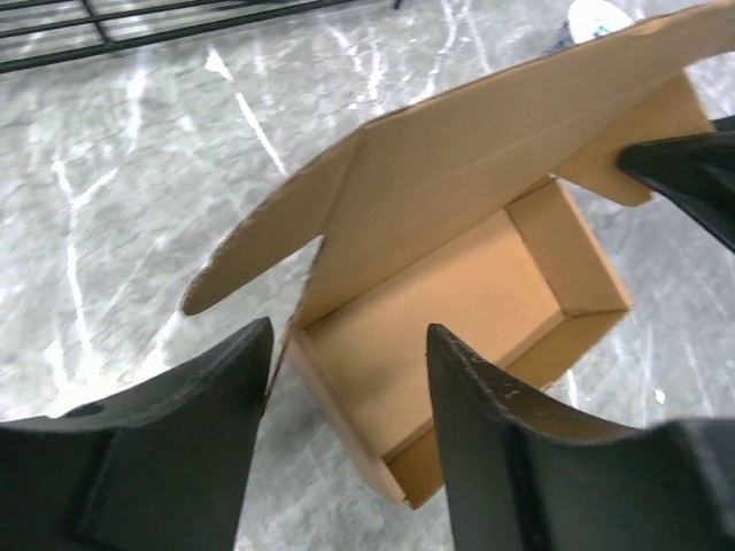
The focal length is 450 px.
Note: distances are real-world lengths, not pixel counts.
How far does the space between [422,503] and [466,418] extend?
134 mm

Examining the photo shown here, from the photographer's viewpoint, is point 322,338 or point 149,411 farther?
point 322,338

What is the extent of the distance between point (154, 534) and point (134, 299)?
0.177 metres

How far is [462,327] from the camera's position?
0.934 ft

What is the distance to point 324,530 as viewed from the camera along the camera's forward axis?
227 mm

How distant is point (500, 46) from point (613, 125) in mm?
204

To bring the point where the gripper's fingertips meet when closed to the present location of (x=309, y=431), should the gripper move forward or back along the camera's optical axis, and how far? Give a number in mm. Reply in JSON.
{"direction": "forward", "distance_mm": 89}

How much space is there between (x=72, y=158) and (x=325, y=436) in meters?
0.199

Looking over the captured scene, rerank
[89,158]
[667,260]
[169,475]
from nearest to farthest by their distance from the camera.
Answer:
[169,475] → [89,158] → [667,260]

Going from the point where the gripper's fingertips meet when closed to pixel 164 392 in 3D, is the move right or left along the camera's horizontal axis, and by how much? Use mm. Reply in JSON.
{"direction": "left", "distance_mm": 33}

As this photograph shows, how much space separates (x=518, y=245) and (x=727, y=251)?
23.9 centimetres

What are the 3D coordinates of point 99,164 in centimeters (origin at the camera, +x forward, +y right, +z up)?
(23.9, -14.3, 6.1)

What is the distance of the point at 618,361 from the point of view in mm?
324

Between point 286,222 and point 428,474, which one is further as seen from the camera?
point 428,474

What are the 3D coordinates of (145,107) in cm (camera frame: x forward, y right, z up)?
(25.6, -12.7, 9.8)

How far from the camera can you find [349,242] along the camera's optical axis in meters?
0.141

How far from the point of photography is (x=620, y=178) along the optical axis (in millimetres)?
233

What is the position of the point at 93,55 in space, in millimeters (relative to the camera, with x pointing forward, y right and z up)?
(244, -149, 122)

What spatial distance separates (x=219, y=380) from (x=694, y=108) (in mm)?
216

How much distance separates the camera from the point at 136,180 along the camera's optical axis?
9.56 inches

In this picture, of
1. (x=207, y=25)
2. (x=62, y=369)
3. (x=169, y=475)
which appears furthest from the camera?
(x=207, y=25)

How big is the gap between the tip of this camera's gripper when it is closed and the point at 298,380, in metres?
0.106

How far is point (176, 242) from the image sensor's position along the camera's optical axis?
0.241 m

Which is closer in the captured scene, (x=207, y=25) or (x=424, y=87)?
(x=207, y=25)

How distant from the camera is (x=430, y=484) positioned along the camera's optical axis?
21.5 cm

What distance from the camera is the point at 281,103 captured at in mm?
287

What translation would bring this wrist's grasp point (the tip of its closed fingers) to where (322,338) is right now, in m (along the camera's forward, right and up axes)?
(0.103, -0.019, -0.016)
